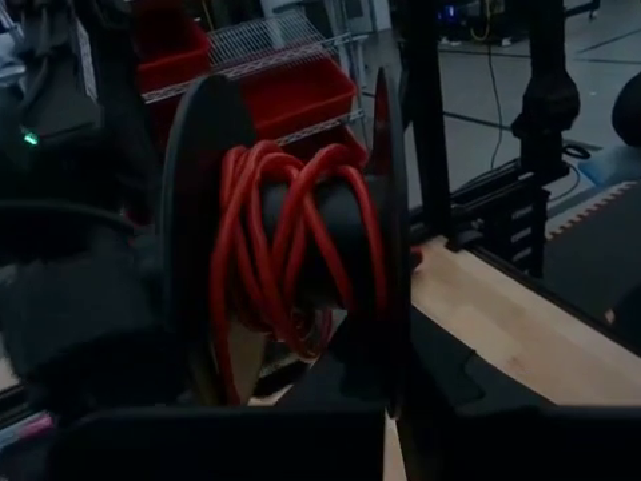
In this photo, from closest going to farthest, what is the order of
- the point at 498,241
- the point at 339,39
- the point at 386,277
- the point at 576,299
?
the point at 386,277, the point at 576,299, the point at 498,241, the point at 339,39

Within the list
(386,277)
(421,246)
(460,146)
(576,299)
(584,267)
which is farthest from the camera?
(460,146)

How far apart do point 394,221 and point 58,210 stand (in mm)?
171

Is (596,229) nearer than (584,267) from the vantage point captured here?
No

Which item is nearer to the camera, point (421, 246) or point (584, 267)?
point (421, 246)

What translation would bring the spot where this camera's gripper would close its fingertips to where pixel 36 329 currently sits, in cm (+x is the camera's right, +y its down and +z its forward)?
(-11.9, 1.2, 5.2)

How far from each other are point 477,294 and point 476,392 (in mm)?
519

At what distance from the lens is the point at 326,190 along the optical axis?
0.351 feet

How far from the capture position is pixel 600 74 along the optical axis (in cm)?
339.5

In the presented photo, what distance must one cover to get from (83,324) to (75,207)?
0.070 meters

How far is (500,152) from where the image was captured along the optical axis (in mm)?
2669

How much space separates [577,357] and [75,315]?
0.452m

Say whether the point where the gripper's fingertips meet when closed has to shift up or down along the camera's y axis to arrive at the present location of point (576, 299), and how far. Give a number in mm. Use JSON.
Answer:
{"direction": "down", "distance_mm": 51}

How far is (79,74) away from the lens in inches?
12.79

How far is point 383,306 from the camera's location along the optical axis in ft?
0.300

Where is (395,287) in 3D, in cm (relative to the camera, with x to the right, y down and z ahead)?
(1.6, 1.0, 8.8)

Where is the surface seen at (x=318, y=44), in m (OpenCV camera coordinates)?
(-0.006, -0.894, 1.980)

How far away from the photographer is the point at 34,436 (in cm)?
49.9

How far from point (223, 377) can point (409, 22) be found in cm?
53.0

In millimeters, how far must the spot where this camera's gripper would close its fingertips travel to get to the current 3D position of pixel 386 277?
19

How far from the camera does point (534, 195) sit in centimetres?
72.3

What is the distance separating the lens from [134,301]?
167 millimetres

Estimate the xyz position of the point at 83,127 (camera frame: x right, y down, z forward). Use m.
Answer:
(-0.151, -0.072, 0.285)

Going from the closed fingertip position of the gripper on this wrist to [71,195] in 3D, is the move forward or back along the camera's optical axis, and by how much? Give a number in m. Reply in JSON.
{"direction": "forward", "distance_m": 0.118}

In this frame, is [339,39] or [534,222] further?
[339,39]

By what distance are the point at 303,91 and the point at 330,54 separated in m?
0.219

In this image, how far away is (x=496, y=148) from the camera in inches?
107.93
